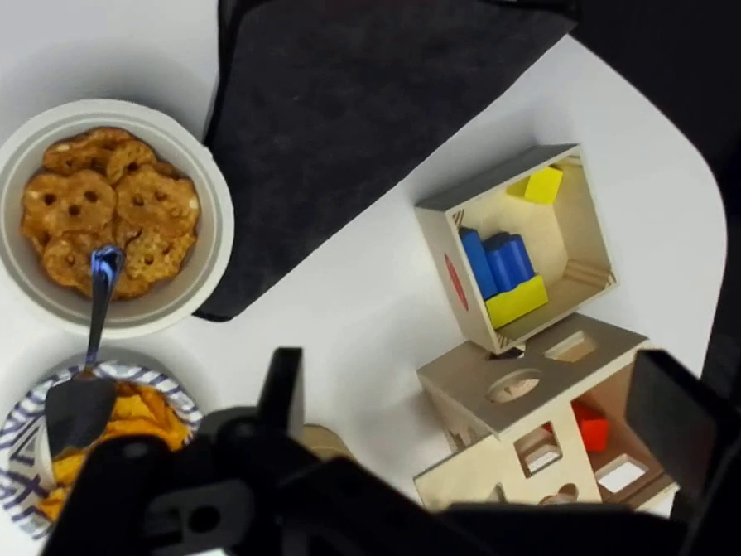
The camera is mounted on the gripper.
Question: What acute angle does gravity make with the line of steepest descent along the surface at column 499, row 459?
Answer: 88 degrees

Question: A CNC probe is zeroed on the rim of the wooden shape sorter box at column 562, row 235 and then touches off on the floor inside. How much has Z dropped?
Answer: 5.8 cm

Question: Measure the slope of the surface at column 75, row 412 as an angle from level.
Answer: 14 degrees

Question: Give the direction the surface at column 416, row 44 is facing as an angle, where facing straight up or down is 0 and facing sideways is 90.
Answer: 7 degrees

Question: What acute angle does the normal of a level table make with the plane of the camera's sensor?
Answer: 68 degrees

